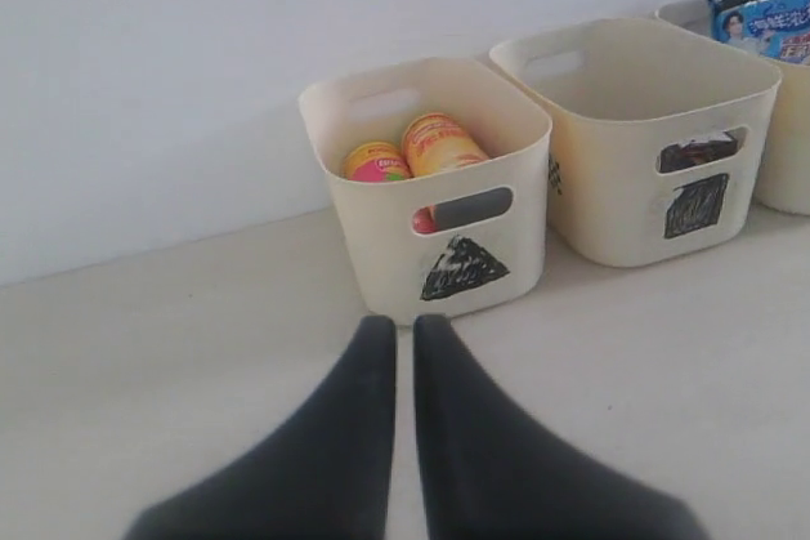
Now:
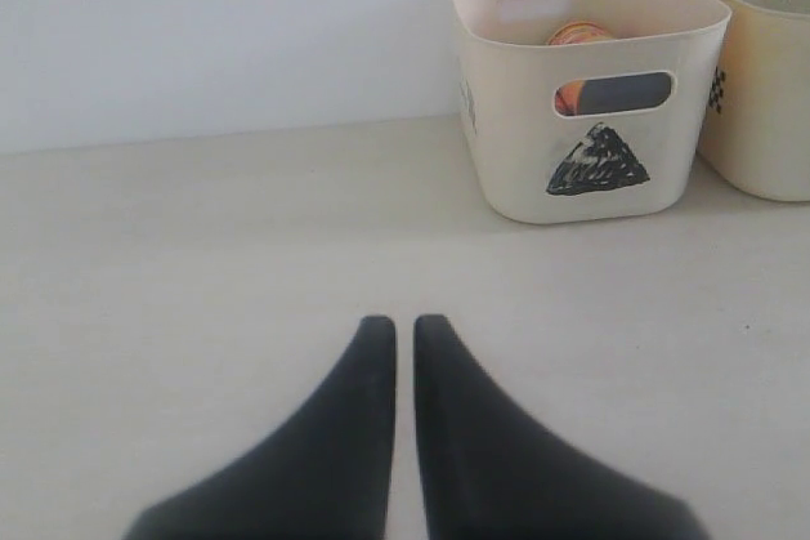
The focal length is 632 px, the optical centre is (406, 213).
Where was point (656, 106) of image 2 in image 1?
[501, 214]
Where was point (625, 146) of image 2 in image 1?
[482, 250]
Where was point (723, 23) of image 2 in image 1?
[546, 137]
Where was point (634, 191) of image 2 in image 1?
[498, 283]
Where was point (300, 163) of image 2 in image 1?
[179, 289]
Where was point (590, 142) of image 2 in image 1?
[451, 252]
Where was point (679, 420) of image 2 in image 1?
hidden
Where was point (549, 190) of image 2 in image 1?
[423, 297]
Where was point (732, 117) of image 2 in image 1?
[571, 201]
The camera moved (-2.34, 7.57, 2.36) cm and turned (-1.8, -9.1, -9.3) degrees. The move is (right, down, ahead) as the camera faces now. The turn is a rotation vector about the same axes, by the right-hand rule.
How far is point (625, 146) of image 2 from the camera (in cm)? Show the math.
In image 1: (482, 250)
Lens distortion: small
Corrected for the turn = (482, 250) rotated by (1.8, 9.1, 9.3) degrees = (580, 251)
Parallax in y = 251 - 146 = 105 px
Pixels from centre = 251 - 213 = 38 px
Depth = (focal length * move down - pixels from centre * move ahead) / parallax = (632 * 7.57 - 38 * 2.36) / 105 = (4784.24 - 89.68) / 105 = 4694.56 / 105 = 44.7 cm
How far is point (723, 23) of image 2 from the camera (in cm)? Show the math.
In image 1: (546, 137)
Lens distortion: small
Corrected for the turn = (546, 137) rotated by (1.8, 9.1, 9.3) degrees = (669, 146)
Parallax in y = 146 - 23 = 123 px
Pixels from centre = 146 - 213 = -67 px
Depth = (focal length * move down - pixels from centre * move ahead) / parallax = (632 * 7.57 - (-67) * 2.36) / 123 = (4784.24 - (-158.12)) / 123 = 4942.36 / 123 = 40.2 cm
